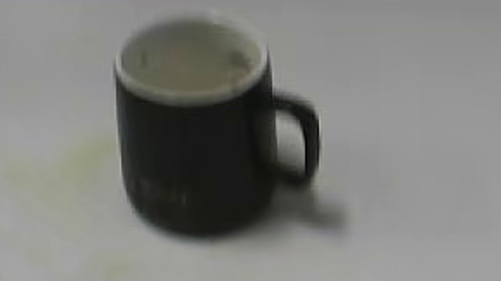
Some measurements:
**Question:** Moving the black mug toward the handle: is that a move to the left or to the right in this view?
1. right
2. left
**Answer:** 1

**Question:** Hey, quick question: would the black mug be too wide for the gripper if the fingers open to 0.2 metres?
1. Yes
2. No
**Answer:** 2

